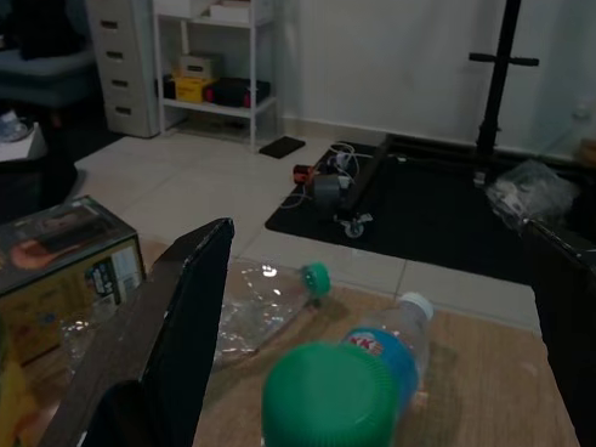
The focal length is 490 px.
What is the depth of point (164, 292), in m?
0.075
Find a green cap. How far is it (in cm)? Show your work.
Location: (329, 394)
Opposite edges: (262, 405), (396, 405)
Apparent size = 396 - 262 = 134 px
Real size ≈ 3.1 cm
Depth = focal length · real size / apparent size = 490 · 3.1 / 134 = 11.3 cm
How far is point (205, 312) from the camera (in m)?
0.087
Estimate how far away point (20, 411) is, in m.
0.277
